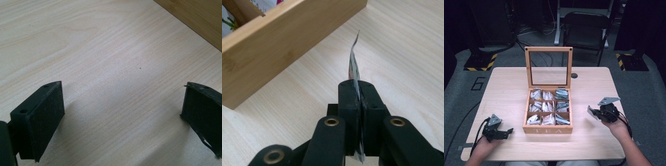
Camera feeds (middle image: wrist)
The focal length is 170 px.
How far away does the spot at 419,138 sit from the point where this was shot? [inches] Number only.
2.3

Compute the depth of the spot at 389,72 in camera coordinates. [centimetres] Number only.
21.5

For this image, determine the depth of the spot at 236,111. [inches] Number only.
7.6

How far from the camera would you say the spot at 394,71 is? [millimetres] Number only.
216

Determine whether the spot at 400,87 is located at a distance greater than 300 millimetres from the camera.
no

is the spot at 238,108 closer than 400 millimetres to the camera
yes

